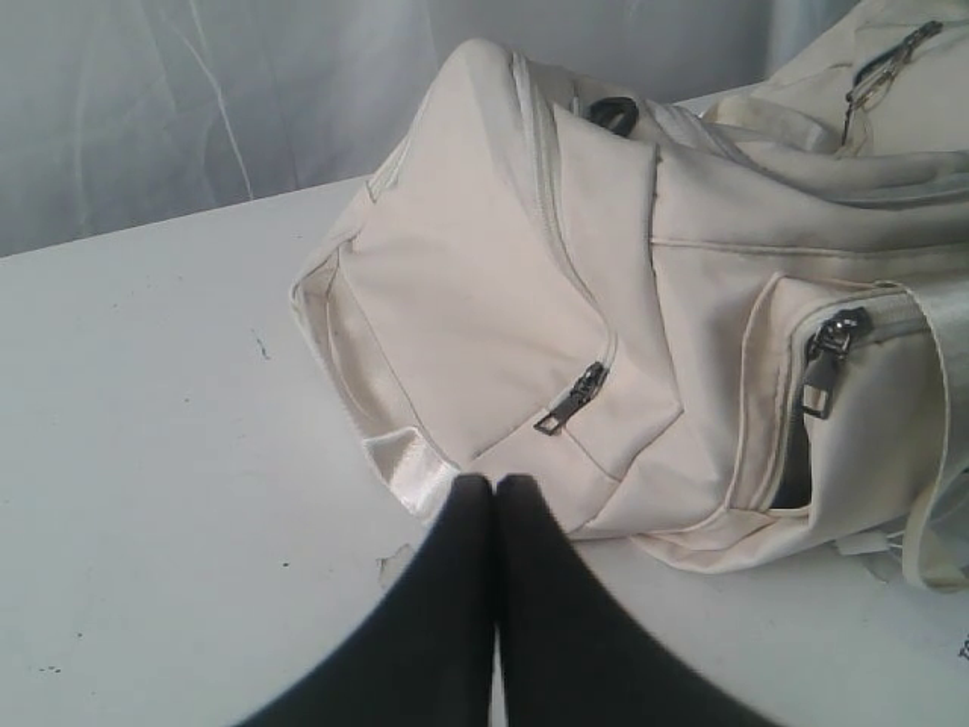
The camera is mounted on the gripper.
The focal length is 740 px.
You're looking through the wrist camera. How would you move to aim straight at the zip at [536, 114]? I need it in cm. Roughly is fine. right by 2 centimeters, up by 5 centimeters
How far in front of the end effector tip, along its axis, is the cream duffel bag at [654, 309]? I need it in cm. Roughly is fine. 15 centimeters
Would the gripper still be short of the zip at [536, 114] after advancing 46 centimeters in the direction it points? True or false? false
Would lining up on the cream duffel bag at [654, 309] mean heading right? True or false? true
